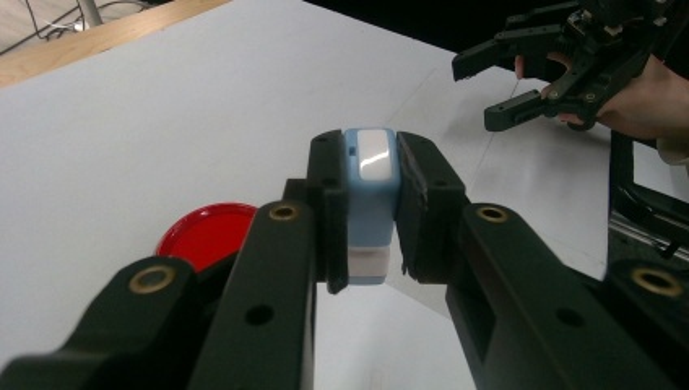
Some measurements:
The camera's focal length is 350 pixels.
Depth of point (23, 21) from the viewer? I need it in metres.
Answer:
1.727
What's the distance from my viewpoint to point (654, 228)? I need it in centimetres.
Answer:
68.7
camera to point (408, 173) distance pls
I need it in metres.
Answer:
0.097
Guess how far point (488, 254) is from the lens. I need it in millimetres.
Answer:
66
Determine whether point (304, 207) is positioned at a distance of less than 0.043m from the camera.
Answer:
No.
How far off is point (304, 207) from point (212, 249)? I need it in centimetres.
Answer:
14.6
